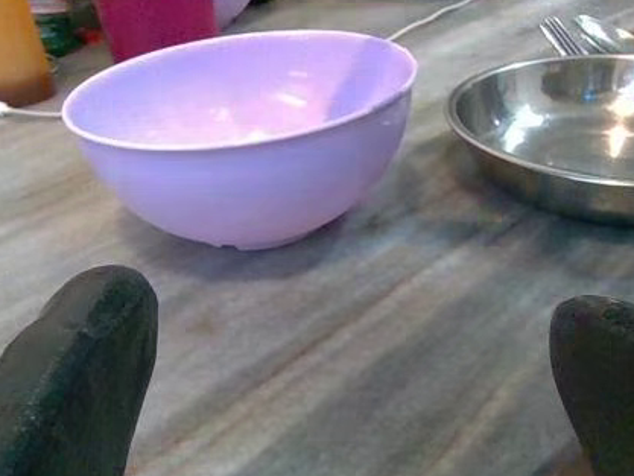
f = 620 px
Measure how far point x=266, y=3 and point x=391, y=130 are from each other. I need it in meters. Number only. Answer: 0.517
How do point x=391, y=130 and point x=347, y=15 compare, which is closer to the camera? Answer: point x=391, y=130
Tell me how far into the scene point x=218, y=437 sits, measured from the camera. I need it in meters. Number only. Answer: 0.179
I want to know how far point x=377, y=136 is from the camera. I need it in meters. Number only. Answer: 0.227
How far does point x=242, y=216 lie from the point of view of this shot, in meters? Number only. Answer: 0.227
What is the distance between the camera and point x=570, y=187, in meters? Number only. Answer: 0.236
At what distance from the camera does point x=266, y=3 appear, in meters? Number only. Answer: 0.695
